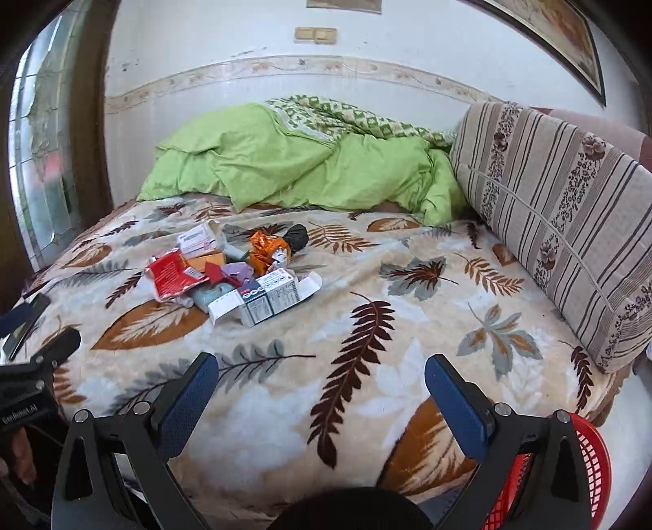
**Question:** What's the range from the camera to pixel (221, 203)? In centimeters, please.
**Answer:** 67.2cm

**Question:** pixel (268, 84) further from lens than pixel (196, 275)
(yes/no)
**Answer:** yes

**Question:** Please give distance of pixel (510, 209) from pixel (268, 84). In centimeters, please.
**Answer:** 97.4cm

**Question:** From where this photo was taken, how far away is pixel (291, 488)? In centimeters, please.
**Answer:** 15.4cm

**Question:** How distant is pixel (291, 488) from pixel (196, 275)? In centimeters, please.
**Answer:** 29.7cm

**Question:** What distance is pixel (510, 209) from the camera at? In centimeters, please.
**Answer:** 46.1cm

